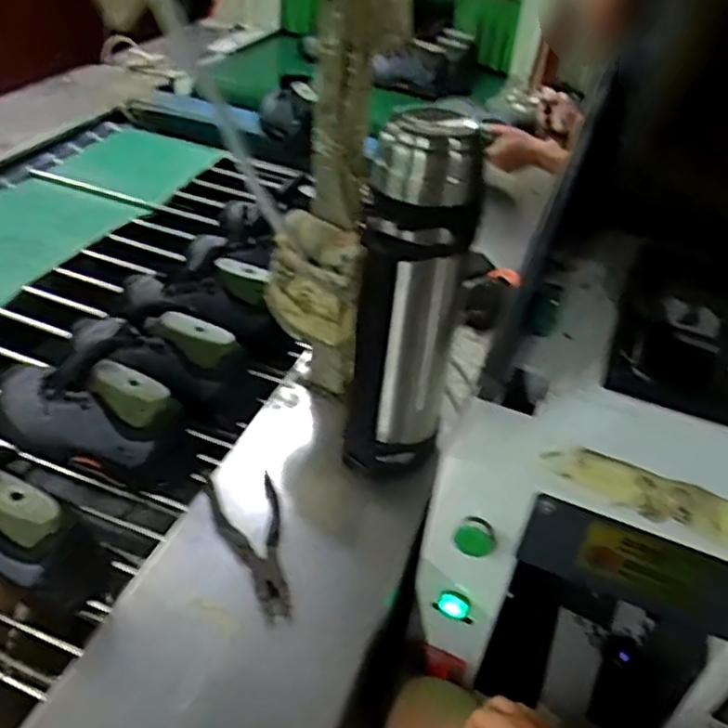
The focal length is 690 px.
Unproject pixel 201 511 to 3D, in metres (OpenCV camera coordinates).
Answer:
(-0.184, 0.166, 0.776)

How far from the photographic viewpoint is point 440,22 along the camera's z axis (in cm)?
224.7

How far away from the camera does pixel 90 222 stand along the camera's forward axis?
139.8cm

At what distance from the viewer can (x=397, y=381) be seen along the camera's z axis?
0.756 metres

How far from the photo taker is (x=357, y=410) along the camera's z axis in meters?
0.791

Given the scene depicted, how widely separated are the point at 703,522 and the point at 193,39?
2453 mm

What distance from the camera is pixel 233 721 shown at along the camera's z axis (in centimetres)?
57.9

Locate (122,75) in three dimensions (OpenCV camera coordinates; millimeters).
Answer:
(-713, -849, 2026)

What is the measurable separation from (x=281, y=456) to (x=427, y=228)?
0.373 m

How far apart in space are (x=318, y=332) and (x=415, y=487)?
0.747 ft

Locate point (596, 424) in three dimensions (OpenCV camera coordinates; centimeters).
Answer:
(24.7, 6.4, 72.9)

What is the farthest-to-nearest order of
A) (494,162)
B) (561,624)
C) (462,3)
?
(462,3)
(494,162)
(561,624)

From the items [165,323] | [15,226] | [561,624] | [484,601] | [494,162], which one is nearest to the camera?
[484,601]

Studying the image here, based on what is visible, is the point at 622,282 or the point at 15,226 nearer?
the point at 622,282

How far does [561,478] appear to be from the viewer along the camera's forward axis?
0.640 metres

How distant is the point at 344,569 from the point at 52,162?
130.3cm

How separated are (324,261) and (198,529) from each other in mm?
332

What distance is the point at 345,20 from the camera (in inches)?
24.98

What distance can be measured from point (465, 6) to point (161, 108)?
103.1 cm

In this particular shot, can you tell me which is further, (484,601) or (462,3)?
(462,3)

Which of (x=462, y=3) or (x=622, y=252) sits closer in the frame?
(x=622, y=252)

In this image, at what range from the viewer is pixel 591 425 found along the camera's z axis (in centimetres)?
72.8

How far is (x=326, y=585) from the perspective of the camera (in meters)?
0.732
